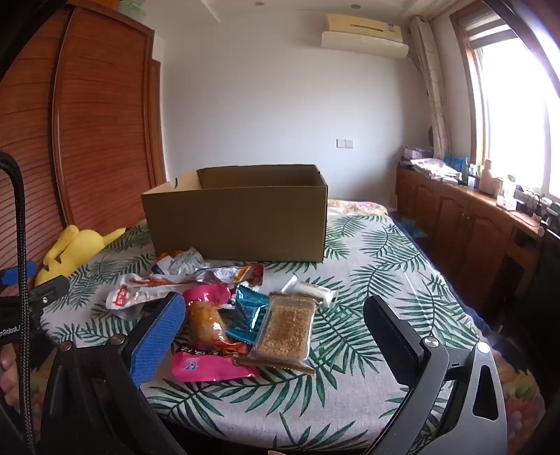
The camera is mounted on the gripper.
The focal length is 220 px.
Q1. Camera-wise, the point at column 376, row 84 or the point at column 299, row 364, which is closer?
A1. The point at column 299, row 364.

Q2. Camera-wise, the point at column 359, row 331 or the point at column 271, row 145, which is closer?
A2. The point at column 359, row 331.

Q3. Camera-wise, the point at column 420, row 139 or the point at column 442, row 330, which is closer?
A3. The point at column 442, row 330.

Q4. Length of the straight line joining the point at column 420, row 139 and the point at column 376, row 84?
A4. 76 cm.

Q5. Measure the straight-line distance from the point at column 271, row 145 to the point at column 353, row 69.
A5. 121 cm.

Q6. How far does the camera sit from the point at column 353, row 69?
A6. 159 cm.

